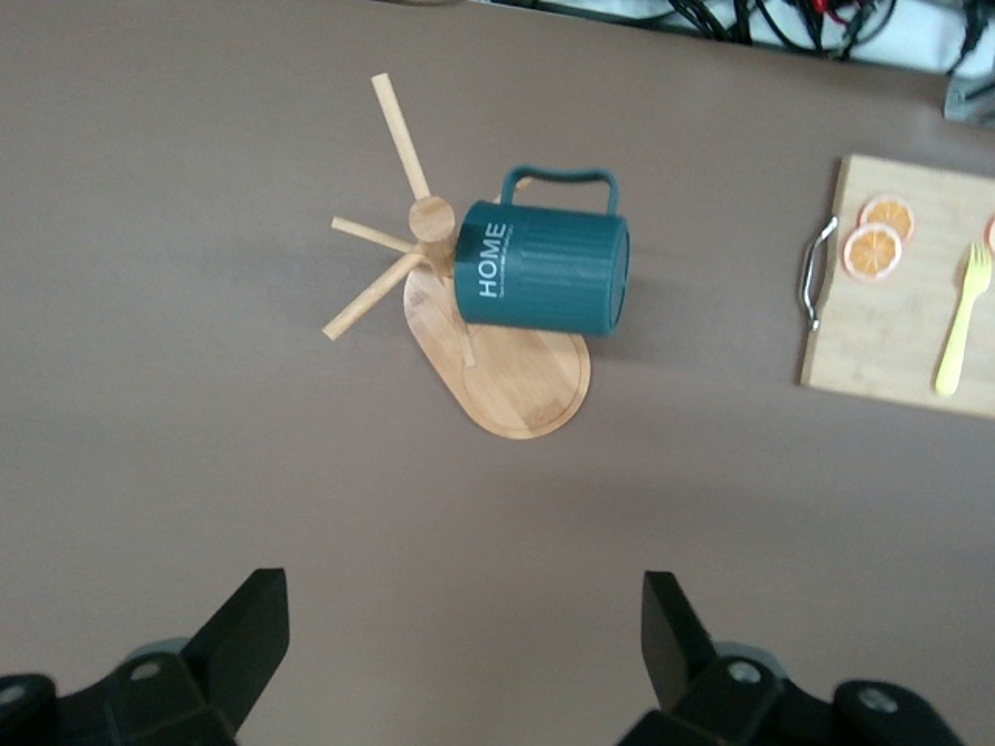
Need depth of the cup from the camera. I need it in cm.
35.7 cm
